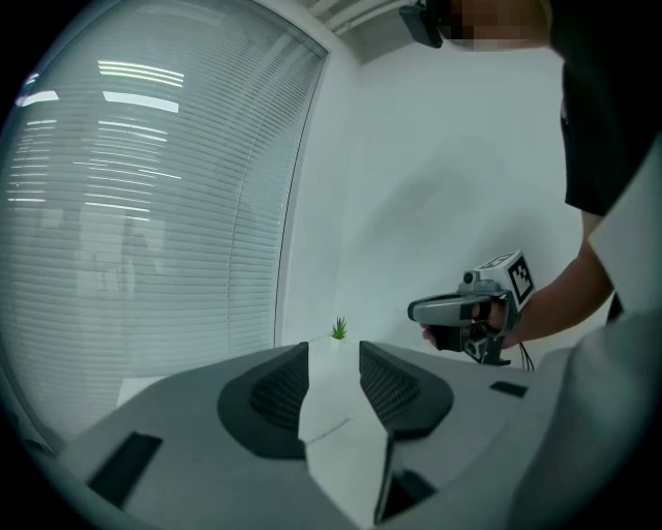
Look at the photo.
What is the Euclidean distance between the small green plant at column 338, row 329 and the point at column 258, row 322? (in mm) Roughly is fine. Number only. 320
Depth to the small green plant at column 338, row 329, please. (in mm) Roughly is fine. Number only. 619
How much depth separates the point at column 465, row 233 from the point at column 280, row 143? (in mm) Roughly is fine. Number only. 62
How far is the point at column 326, row 133 from where the picture was taken? (in mm) Roughly is fine. Number only. 578
camera to the point at column 239, row 342 distance pls
(in mm) Roughly is fine. Number only. 447
